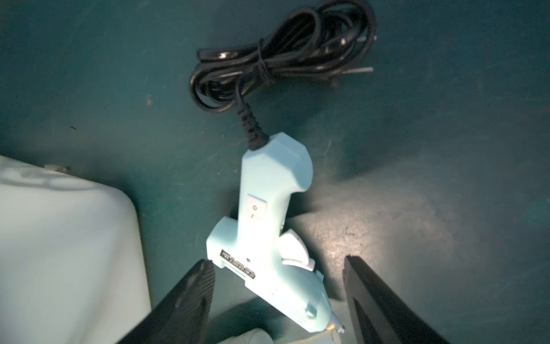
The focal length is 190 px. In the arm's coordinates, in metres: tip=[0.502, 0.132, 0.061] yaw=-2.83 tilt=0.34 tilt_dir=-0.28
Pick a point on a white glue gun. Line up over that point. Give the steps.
White glue gun: pixel (268, 257)
Spot straight below the gripper: (285, 246)
Offset right in the image ≈ -0.009 m
Offset up in the image ≈ -0.006 m
Image right, in the arm's axes = (cos(yaw), sin(yaw)) = (cos(-2.83), sin(-2.83)) = (-0.952, -0.307)
Image up, in the arm's axes = (-sin(yaw), cos(yaw)) = (0.307, -0.952)
Move = offset right × image right + offset up × image up = -0.009 × (-0.952, -0.307) + (-0.006) × (0.307, -0.952) = (0.007, 0.008) m
Goal = tip + move = (0.502, 0.132) + (0.007, 0.008) = (0.509, 0.140) m
Distance to move = √(0.007² + 0.008²) = 0.011 m
Already lined up (within 0.02 m)? 0.011 < 0.02, so yes
